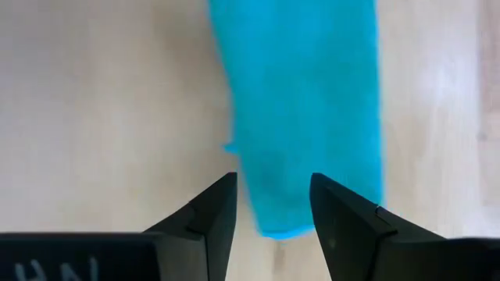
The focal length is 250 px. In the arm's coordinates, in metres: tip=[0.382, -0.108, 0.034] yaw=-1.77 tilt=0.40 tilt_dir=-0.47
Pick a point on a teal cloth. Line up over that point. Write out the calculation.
Teal cloth: at (298, 45)
Where the gripper would land: (263, 178)
Offset right in the picture ~ 0.020 m
Offset up in the picture ~ 0.076 m
Picture right, in the arm's axes = (cos(yaw), sin(yaw)) = (cos(-1.77), sin(-1.77)) = (-0.198, -0.980)
Picture up, in the arm's axes = (-sin(yaw), cos(yaw)) = (0.980, -0.198)
Move = offset right * picture right + offset up * picture up = 0.020 * (-0.198, -0.980) + 0.076 * (0.980, -0.198) = (0.071, -0.035) m
Goal = tip + move = (0.382, -0.108) + (0.071, -0.035) = (0.453, -0.143) m
Length of the move = sqrt(0.071**2 + (-0.035)**2) = 0.079 m
Already lined up (within 0.02 m)? 0.079 >= 0.02, so no
